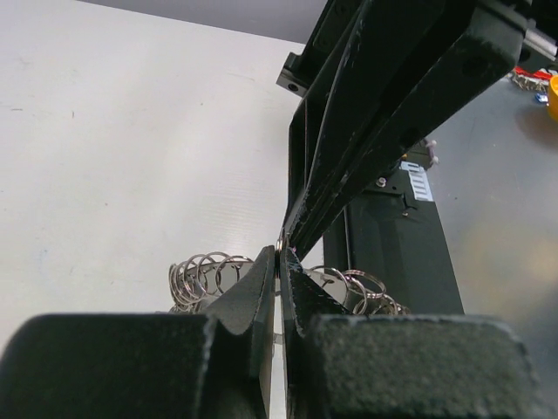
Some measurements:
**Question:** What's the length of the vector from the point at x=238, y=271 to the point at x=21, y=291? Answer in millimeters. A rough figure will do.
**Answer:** 283 mm

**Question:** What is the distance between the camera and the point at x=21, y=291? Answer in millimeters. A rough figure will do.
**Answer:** 326 mm

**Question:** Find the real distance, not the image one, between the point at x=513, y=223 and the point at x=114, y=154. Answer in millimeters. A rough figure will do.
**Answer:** 562 mm

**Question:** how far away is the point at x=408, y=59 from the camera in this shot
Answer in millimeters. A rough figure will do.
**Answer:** 119 mm

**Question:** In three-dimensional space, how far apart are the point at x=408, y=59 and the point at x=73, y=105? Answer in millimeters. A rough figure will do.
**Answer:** 492 mm

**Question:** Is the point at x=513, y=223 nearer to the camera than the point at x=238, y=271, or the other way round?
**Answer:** The point at x=238, y=271

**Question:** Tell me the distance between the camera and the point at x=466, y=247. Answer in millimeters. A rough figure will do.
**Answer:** 453 mm

